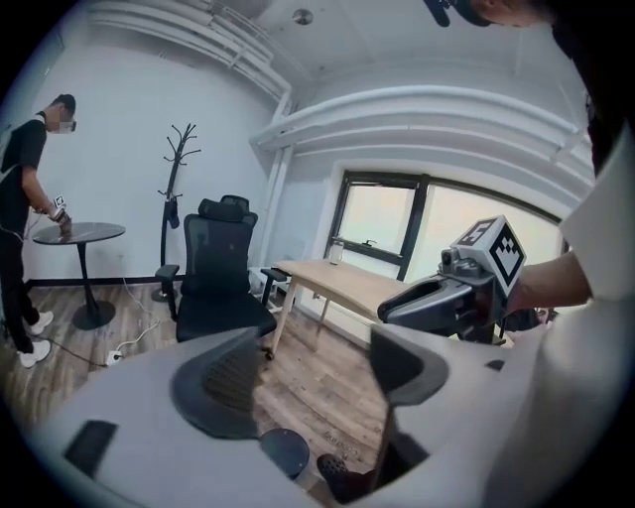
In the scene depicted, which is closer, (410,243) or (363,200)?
(410,243)

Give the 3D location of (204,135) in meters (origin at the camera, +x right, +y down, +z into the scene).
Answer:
(-1.241, -1.342, 1.187)

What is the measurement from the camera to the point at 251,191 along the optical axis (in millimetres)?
1910

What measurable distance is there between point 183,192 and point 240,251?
1.099 metres

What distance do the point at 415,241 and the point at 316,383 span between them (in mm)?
1431

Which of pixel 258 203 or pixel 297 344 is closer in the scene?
pixel 297 344

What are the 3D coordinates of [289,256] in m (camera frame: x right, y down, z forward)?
(-0.303, 0.026, 1.731)

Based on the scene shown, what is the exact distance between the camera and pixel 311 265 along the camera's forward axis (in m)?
1.036

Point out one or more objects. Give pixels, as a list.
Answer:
- dark disc (285,451)

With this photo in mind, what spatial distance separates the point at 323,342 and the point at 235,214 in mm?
1369

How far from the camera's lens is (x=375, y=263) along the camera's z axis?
152.3 cm

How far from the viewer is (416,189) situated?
1.235 meters

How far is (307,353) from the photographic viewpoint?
1112 millimetres

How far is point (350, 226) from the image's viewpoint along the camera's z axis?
1729 millimetres

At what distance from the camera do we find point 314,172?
5.433ft

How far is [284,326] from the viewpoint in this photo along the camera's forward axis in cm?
140.1

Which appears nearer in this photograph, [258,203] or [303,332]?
[303,332]

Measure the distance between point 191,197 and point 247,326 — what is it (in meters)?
1.593
